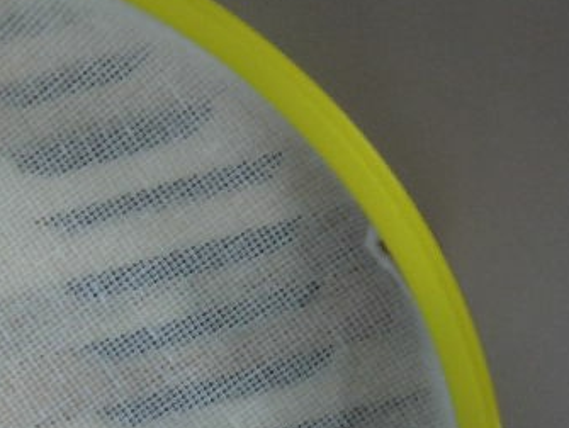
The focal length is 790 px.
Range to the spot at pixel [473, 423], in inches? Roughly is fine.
5 inches.
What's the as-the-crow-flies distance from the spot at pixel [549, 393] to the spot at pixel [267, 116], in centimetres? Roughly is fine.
9 centimetres.
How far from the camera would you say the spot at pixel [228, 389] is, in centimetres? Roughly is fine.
16 centimetres.
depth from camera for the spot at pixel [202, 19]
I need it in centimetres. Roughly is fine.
13 centimetres.
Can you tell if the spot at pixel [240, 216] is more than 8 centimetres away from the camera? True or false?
True.
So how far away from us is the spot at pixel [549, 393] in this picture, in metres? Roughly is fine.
0.18 metres.
